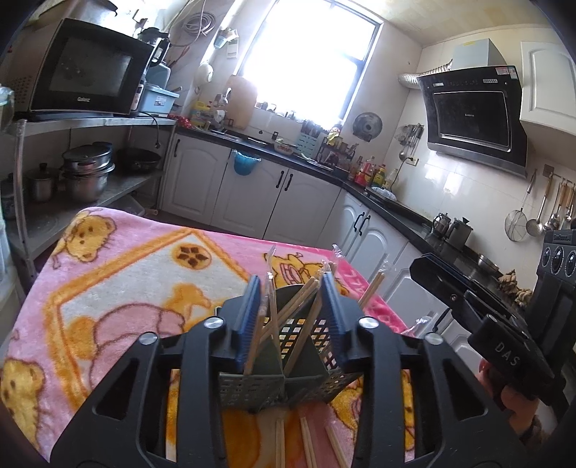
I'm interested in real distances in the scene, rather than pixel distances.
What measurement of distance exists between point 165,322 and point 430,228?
1.417m

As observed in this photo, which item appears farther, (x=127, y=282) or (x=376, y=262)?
(x=376, y=262)

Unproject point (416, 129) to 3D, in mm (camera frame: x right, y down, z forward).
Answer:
(1177, -915, 1628)

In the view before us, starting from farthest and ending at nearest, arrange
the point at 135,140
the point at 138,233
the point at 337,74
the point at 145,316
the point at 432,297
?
the point at 337,74
the point at 135,140
the point at 432,297
the point at 138,233
the point at 145,316

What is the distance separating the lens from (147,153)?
3.939 ft

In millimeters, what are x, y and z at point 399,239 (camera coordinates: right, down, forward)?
(491, 45, 887)

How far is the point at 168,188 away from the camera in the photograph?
1.414 m

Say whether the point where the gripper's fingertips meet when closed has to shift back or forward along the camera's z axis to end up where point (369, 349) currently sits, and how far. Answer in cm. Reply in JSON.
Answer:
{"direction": "back", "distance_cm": 6.3}

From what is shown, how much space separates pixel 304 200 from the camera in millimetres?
1573

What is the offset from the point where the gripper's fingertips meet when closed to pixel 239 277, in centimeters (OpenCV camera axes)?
(-9.9, 6.5, 31.9)

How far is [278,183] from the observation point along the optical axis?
149.9 centimetres

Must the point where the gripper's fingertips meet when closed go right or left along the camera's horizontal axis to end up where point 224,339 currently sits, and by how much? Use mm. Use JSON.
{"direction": "left", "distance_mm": 23}

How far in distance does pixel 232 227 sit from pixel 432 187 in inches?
60.33

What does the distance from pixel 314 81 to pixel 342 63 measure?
15.82 inches

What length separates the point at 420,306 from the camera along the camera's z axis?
66.7 cm

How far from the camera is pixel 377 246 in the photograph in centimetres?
103.4

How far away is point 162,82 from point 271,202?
1.161m

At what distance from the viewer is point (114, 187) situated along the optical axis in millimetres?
821

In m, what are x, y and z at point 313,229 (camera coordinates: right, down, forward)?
(0.200, -0.005, 1.678)

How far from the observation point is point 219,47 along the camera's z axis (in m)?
1.338

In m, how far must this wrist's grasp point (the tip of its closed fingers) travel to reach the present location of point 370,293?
0.162

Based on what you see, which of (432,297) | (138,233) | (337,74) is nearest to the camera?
(138,233)

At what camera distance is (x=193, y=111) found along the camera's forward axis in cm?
159.7

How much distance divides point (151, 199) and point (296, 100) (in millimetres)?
1537

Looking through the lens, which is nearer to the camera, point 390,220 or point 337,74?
point 390,220

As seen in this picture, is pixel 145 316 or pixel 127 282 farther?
pixel 127 282

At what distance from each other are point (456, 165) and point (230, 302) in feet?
5.517
